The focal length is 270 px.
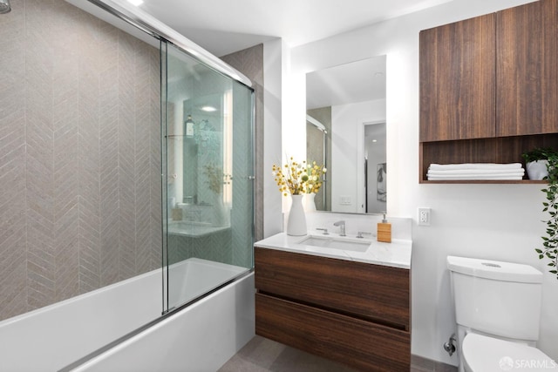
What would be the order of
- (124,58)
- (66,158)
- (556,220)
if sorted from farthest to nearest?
(124,58) → (66,158) → (556,220)

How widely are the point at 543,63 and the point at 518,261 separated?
1.09 m

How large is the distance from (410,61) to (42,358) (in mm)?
2870

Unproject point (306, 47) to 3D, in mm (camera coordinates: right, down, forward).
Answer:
(227, -1144, 2240)

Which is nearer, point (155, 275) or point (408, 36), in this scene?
point (408, 36)

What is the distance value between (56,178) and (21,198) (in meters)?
0.21

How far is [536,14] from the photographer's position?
1419 millimetres

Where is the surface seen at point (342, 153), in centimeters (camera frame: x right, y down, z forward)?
(49, -25, 211)

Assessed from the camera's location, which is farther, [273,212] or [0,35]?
[273,212]

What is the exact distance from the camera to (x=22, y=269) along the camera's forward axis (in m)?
1.58

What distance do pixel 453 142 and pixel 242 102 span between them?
153 cm

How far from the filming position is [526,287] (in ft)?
4.55

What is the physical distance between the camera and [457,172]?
1.59 meters

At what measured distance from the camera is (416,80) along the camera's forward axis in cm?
183

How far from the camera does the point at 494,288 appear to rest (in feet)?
4.70

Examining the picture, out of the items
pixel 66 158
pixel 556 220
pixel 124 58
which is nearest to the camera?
pixel 556 220

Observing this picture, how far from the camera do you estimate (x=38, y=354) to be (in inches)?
59.1

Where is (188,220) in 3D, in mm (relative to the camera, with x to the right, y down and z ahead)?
(-564, 218, 1695)

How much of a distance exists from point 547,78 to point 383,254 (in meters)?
1.23

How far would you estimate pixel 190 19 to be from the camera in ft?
6.38

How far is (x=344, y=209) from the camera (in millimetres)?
2096

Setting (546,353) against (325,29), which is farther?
(325,29)

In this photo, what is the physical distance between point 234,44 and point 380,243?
1987 millimetres
